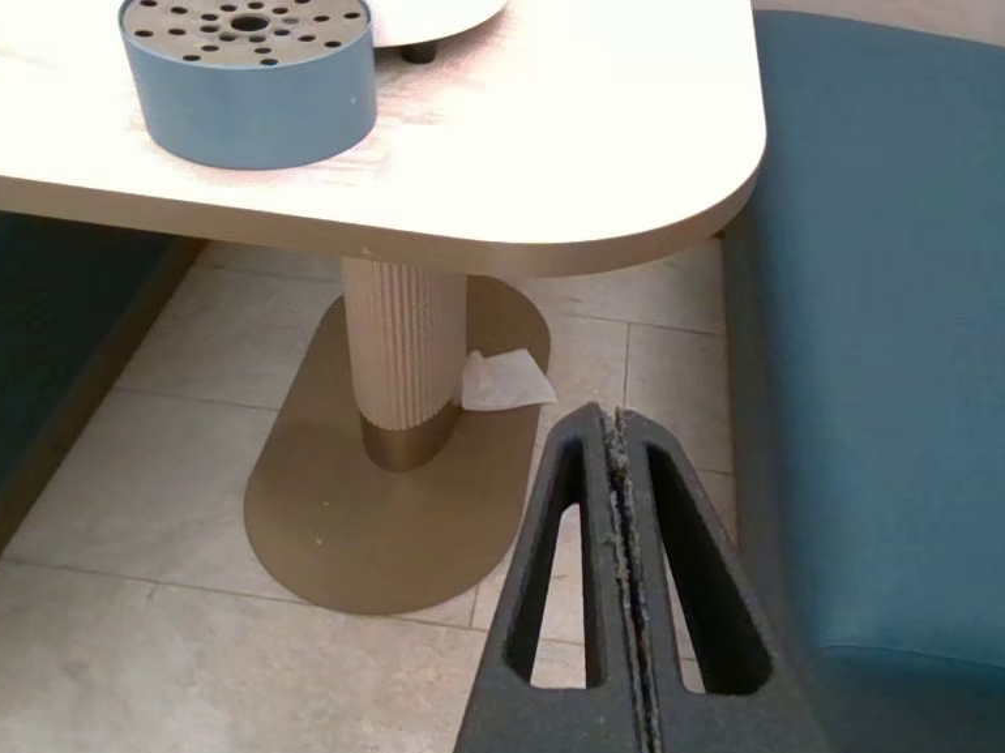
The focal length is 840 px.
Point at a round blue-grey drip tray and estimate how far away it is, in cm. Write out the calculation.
Location: (257, 67)
Opposite edges: (136, 84), (373, 84)
Apparent span = 373 - 136 = 237 px
True span ~ 11.1 cm
Distance = focal length * true span / apparent span = 840 * 11.1 / 237 = 39.3 cm
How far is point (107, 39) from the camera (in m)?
0.48
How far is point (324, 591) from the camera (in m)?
1.11
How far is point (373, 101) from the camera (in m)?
0.44
